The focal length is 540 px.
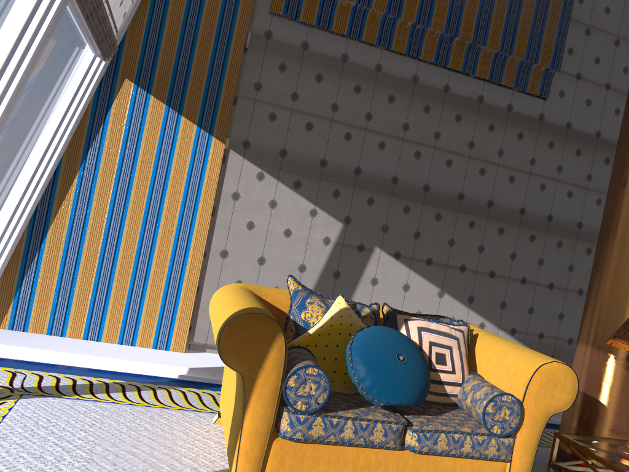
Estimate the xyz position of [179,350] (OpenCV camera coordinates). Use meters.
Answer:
(-1.16, 0.86, 4.32)

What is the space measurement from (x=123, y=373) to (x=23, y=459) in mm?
1468

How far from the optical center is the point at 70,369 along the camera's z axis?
3.69 meters

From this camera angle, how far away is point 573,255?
530 cm

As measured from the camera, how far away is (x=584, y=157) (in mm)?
5268

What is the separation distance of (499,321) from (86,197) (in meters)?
3.73

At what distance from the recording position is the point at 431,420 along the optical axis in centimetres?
271

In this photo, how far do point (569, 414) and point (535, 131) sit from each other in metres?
2.69

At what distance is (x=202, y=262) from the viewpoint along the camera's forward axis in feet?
14.6

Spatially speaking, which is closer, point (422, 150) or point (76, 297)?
point (76, 297)

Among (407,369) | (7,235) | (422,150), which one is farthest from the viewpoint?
(422,150)

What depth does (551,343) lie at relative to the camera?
529 cm

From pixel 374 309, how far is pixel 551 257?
2850mm

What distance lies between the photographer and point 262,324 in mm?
2352

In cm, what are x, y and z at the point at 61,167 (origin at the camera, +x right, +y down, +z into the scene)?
(-195, -55, 401)

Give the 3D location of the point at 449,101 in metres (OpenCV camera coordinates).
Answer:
(1.10, -1.25, 4.86)

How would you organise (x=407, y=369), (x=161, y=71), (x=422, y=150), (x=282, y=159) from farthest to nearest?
(x=422, y=150) > (x=282, y=159) > (x=161, y=71) > (x=407, y=369)

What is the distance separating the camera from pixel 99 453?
2535 millimetres

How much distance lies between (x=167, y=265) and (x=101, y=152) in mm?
976

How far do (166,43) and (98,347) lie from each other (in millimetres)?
2334

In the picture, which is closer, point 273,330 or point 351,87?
point 273,330

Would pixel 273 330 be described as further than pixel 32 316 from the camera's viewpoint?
No

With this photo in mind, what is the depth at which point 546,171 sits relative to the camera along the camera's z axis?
5166mm
